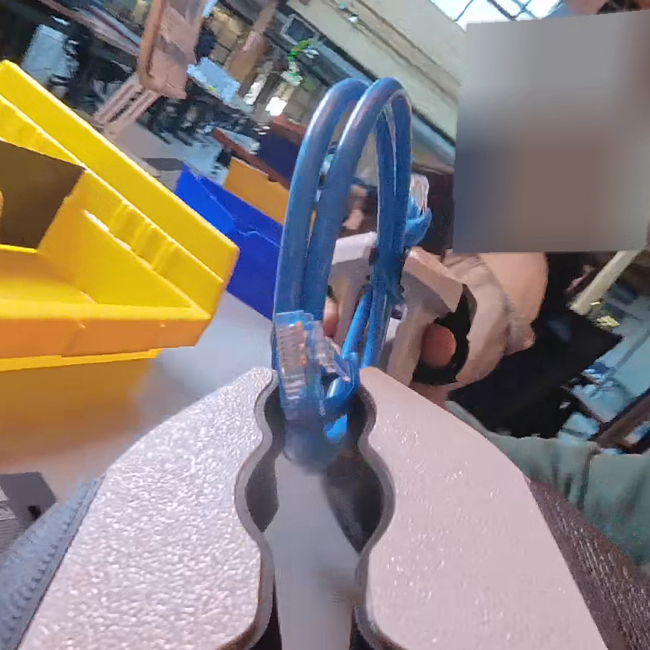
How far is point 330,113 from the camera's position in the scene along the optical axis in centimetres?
15.0

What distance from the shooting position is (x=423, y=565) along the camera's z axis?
77 millimetres

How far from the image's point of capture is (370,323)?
25.8 centimetres

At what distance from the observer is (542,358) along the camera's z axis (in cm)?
128.5

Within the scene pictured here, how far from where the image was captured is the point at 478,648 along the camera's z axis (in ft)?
0.214

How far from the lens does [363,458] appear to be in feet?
0.320

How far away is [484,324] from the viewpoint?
427mm
